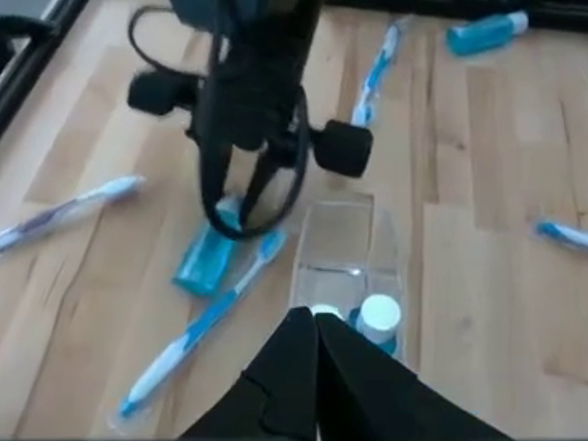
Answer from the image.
From this vantage point, how far off is the surface at column 539, row 409?
=> 36.1 cm.
From this vantage point, how far off is the surface at column 143, row 345?
=> 37.2 cm.
From this vantage point, how far off is the surface at column 92, row 226?
=> 43.2 cm.
From this vantage point, how far off is the surface at column 322, row 77?
=> 55.3 cm.
From this vantage point, how far off is the surface at column 322, row 364?
=> 8.6 cm.
From this vantage point, how far off is the surface at column 0, row 225?
=> 42.8 cm.
